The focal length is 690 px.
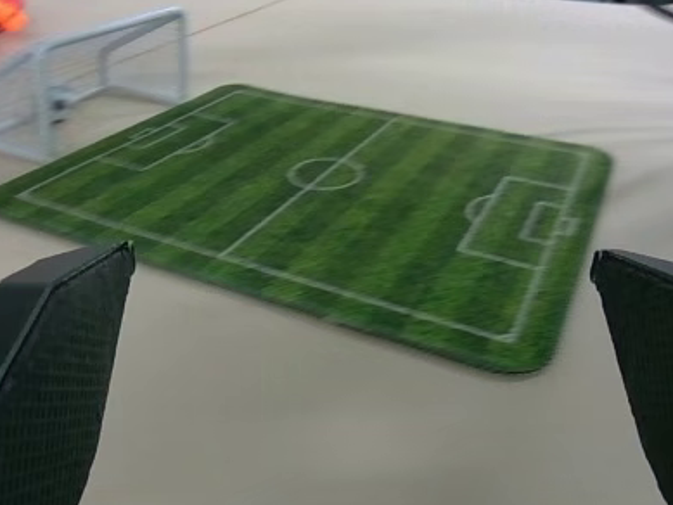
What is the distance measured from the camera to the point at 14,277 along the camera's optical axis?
0.079 m

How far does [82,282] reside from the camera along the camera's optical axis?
8.2cm

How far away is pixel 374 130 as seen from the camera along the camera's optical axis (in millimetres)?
360

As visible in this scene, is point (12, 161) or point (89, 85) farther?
point (89, 85)

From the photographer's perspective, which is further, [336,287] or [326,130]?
[326,130]

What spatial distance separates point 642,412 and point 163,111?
34.2 centimetres

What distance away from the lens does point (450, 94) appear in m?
0.420

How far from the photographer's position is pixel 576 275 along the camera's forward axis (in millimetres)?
240

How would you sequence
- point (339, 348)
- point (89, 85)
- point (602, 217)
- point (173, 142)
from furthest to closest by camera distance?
point (89, 85), point (173, 142), point (602, 217), point (339, 348)

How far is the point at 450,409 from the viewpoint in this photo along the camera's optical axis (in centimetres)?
18.4

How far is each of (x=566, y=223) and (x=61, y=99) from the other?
0.274 metres

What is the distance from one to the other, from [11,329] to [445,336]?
15.4 cm

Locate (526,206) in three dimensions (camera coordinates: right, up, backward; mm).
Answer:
(78, 19, -284)

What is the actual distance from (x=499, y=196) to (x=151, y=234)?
0.474 ft

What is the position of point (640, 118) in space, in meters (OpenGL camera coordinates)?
(0.175, 0.077, -0.393)

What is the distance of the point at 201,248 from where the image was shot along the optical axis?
0.249 meters

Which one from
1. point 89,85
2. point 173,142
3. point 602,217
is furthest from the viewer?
point 89,85

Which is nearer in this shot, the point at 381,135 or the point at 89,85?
the point at 381,135

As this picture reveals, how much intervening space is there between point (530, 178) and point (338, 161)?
88 mm

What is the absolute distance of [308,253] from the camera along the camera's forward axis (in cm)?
24.7

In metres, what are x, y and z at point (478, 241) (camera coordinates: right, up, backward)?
(0.053, 0.004, -0.257)

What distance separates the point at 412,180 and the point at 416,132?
6.3 cm

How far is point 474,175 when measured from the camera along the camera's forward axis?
0.312 metres
